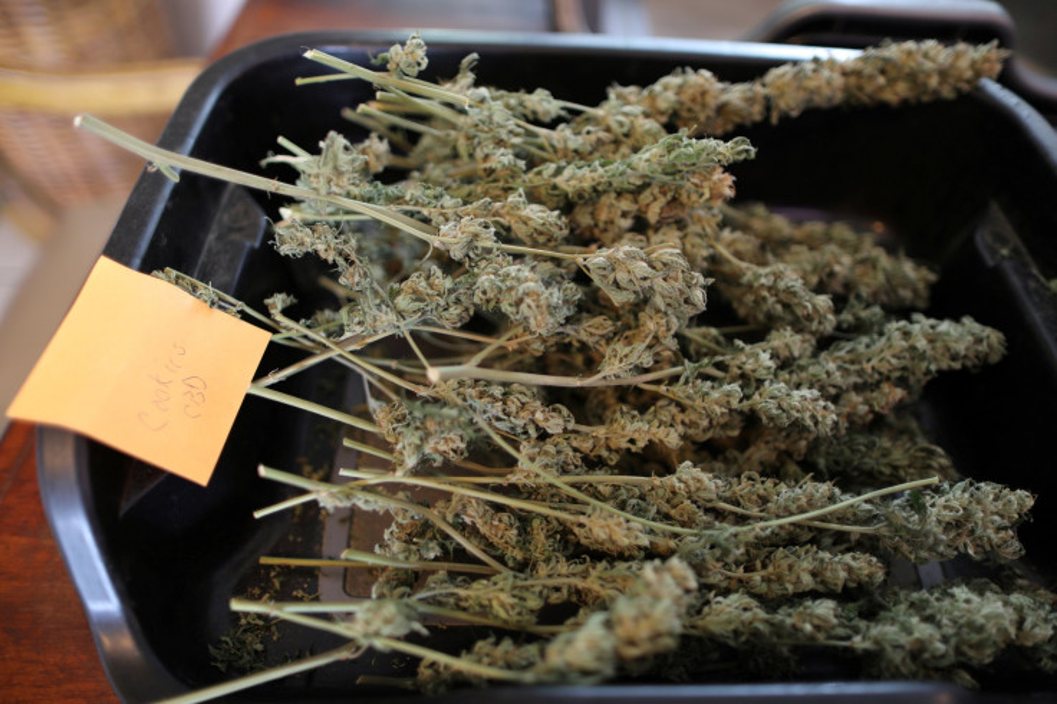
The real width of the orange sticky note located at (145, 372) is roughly 7.6 cm.
